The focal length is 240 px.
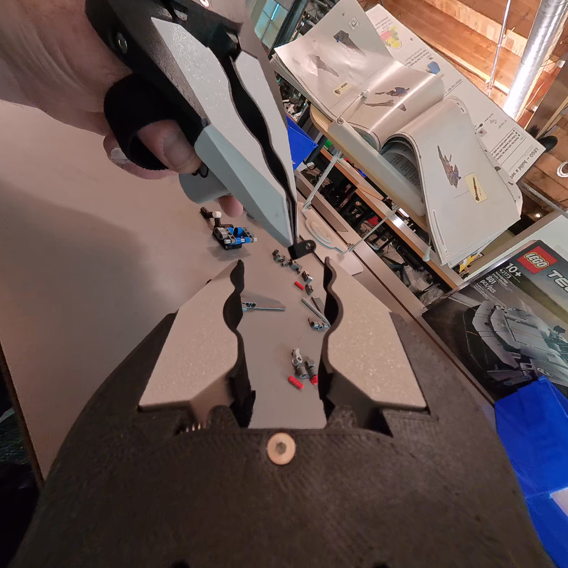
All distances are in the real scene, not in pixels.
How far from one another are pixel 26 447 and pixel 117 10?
17.7 cm

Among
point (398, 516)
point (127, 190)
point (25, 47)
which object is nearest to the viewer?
point (398, 516)

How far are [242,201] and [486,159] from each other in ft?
1.70

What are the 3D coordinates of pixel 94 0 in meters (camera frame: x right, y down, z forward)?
(-0.065, -0.098, 0.082)

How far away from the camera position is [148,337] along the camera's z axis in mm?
80

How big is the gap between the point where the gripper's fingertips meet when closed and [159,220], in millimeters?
170

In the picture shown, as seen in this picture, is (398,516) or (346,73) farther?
(346,73)

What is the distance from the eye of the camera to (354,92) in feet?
1.38

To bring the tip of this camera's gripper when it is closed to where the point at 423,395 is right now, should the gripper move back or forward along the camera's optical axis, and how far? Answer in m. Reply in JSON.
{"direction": "back", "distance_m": 0.088}

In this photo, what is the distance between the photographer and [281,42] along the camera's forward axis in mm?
911

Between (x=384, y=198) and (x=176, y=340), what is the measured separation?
3723mm

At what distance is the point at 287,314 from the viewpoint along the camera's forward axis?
27.6 centimetres

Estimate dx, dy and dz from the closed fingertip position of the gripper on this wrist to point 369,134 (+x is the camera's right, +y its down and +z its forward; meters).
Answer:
(0.135, -0.224, 0.227)

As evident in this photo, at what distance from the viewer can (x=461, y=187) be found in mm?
394

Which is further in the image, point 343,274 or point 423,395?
point 343,274

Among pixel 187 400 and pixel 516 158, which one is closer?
pixel 187 400

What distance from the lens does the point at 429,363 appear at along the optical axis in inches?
2.86

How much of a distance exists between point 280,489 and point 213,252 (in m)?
0.25

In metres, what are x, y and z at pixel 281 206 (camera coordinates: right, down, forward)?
(-0.001, -0.039, 0.119)

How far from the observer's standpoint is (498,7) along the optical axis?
123.45 inches

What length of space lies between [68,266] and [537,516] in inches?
20.54

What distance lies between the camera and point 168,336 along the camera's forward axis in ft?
0.26

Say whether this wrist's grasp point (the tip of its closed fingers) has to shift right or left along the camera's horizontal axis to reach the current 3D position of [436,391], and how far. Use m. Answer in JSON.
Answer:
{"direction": "right", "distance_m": 0.041}

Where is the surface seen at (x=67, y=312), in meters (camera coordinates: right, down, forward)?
(-0.133, 0.017, 0.146)

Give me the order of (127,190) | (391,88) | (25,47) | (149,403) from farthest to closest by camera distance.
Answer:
(391,88), (127,190), (25,47), (149,403)

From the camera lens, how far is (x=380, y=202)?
82.66 inches

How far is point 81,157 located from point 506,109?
556.9 centimetres
